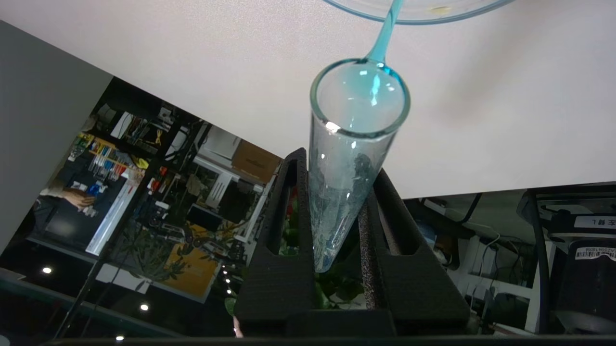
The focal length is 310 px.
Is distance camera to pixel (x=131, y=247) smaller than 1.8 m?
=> No
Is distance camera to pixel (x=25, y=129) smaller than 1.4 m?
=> Yes
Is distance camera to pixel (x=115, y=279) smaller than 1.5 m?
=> No
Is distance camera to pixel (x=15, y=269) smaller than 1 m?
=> No
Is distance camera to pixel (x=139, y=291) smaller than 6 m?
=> Yes
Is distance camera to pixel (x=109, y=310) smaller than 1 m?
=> No
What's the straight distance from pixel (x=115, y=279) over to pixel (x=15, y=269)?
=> Around 0.90 m, point to point.
